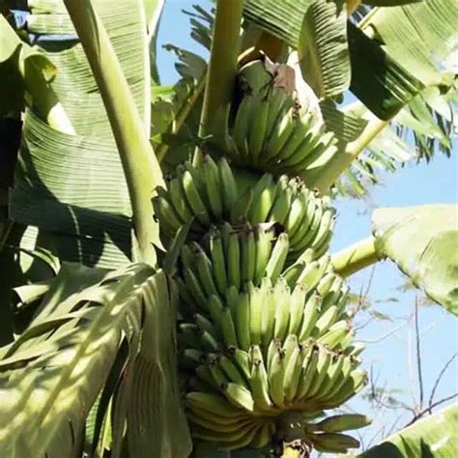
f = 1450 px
(1) Please compute the straight-line distance between the leaf stem at pixel 348,156 and the banana bunch at pixel 269,348.
[a] 48 centimetres
[b] 327 centimetres
[c] 90 centimetres
[d] 172 centimetres
Solution: c
(2) How far back from the lens is the banana bunch at pixel 269,348?
[a] 296 centimetres
[b] 71 centimetres
[c] 35 centimetres
[d] 145 centimetres
Solution: a
(3) Which is farther out, pixel 300,252 or pixel 99,361?
[a] pixel 300,252
[b] pixel 99,361
Solution: a
